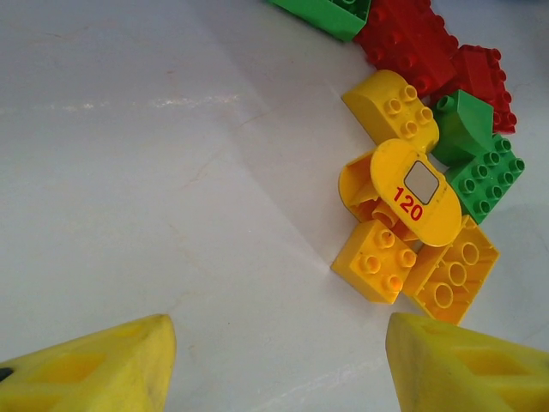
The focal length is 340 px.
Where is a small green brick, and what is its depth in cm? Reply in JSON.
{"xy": [481, 182], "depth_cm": 20.7}
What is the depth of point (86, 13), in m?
0.16
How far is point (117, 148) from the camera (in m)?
0.15
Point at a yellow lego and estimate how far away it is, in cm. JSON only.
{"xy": [386, 105], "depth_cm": 19.0}
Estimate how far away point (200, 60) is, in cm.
17.8
